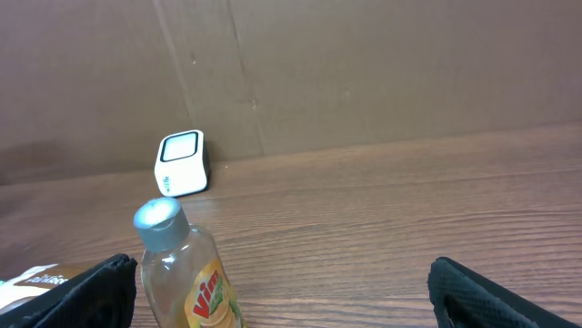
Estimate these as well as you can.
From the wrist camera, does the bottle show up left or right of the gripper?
left
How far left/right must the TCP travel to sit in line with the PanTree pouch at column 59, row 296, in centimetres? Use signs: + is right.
-5.1
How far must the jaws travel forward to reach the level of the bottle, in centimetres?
7.5
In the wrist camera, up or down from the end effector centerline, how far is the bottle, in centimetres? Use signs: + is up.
-8.4
